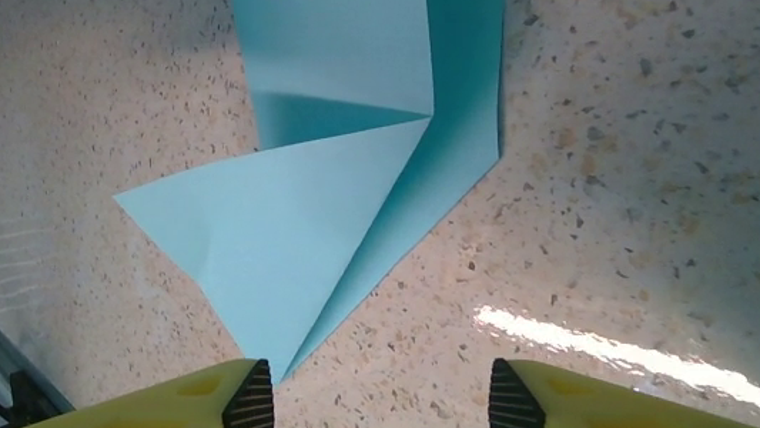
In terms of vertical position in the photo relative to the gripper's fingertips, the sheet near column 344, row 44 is further up.
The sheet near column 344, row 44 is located 4 in from the end effector's fingertips.
